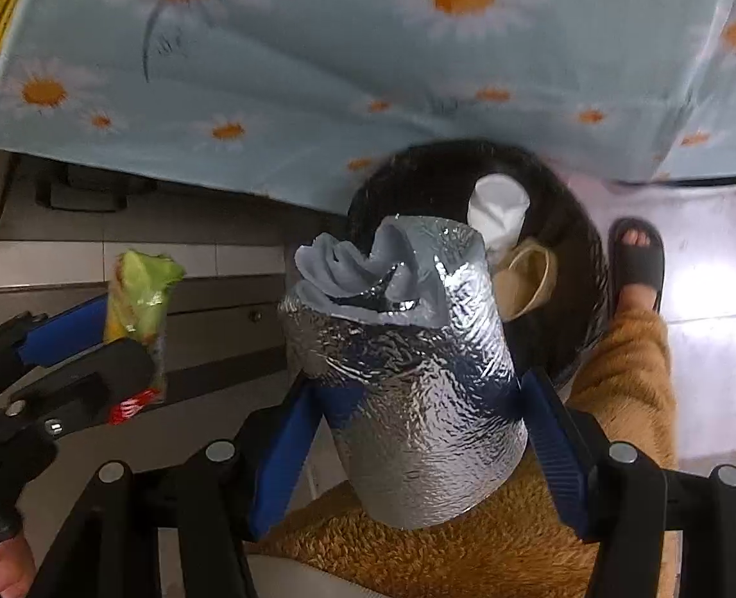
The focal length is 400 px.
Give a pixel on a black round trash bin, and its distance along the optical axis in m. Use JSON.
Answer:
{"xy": [578, 251], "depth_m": 0.309}

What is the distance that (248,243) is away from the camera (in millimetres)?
996

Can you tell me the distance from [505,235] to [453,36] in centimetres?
24.0

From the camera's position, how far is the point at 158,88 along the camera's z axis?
0.160 metres

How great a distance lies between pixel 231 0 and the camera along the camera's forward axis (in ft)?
0.343

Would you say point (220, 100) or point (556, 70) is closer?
point (556, 70)

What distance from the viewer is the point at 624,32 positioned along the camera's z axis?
0.365ft

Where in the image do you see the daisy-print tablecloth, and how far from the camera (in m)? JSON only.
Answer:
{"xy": [424, 13], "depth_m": 0.121}

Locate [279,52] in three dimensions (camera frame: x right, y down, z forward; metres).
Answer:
(-0.043, -0.109, 0.149)

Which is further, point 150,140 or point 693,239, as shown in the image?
point 693,239

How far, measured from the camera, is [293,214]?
1.068 m

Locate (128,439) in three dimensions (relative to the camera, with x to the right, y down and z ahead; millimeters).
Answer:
(-517, 299, 686)

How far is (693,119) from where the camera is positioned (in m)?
0.178

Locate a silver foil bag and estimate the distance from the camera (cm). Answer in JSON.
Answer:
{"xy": [411, 380], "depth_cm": 8.7}

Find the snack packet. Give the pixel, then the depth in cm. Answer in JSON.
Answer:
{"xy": [138, 296], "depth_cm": 11.3}

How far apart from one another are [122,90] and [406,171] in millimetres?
261

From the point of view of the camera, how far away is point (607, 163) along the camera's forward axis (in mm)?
308

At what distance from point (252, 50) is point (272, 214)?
0.929 m

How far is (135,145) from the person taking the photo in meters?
0.217

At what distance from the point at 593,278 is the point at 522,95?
16.5 cm

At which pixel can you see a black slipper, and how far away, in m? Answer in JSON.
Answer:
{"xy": [636, 264], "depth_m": 0.644}

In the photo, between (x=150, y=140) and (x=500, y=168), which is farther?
(x=500, y=168)
